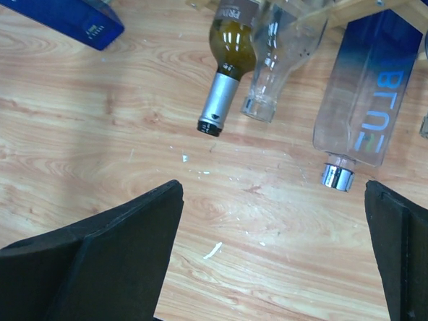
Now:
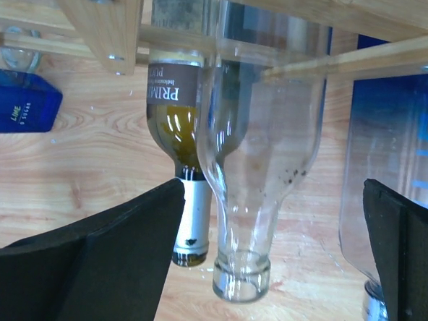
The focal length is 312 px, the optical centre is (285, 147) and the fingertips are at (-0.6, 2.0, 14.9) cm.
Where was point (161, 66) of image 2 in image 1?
out of view
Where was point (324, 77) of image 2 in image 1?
[328, 16]
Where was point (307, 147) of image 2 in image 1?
[312, 43]
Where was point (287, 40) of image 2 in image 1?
out of view
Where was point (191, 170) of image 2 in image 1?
[229, 67]
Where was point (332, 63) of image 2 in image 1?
[335, 6]
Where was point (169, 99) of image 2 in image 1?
[232, 17]
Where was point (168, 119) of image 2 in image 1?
[224, 34]
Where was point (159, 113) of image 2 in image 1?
[222, 25]
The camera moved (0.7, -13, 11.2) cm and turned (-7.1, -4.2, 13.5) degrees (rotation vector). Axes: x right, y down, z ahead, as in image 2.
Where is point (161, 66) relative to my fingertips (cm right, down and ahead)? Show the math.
In image 1: out of view, so can't triangulate
Depth ~ 19.9 cm
Right of the camera = (x - centre x) * depth / focal length = (161 - 285) * 19.9 / 312 = -7.9 cm
Down from the camera = (y - centre y) * depth / focal length = (66 - 147) * 19.9 / 312 = -5.2 cm
Offset = (right, down, depth) - fingertips = (-7.9, -5.2, 19.9) - (-0.6, 2.0, 14.9) = (-7.3, -7.2, 5.0) cm
If I closed now, would that point be between the fingertips? no
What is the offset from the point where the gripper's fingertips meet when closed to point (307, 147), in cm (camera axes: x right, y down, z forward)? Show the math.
In image 1: (312, 43)
Lens distortion: small
Without the rotation = (312, 43) rotated by (7.1, 4.2, -13.5) degrees = (306, -9)
Shift in y = -9 - 147 = -156 px
Pixels from centre = -9 - 147 = -156 px
Depth = (focal length * move down - pixels from centre * move ahead) / shift = (312 * (-13) - (-156) * 11.2) / (-156) = (-4056 - (-1747.2)) / (-156) = -2308.8 / (-156) = 14.8 cm
Right of the camera = (x - centre x) * depth / focal length = (307 - 285) * 14.8 / 312 = 1.0 cm
Down from the camera = (y - centre y) * depth / focal length = (147 - 147) * 14.8 / 312 = 0.0 cm
Offset = (right, down, depth) - fingertips = (1.0, 0.0, 14.8) - (-0.6, 2.0, 14.9) = (1.6, -2.0, -0.1) cm
If I closed now, would that point be between the fingertips? maybe
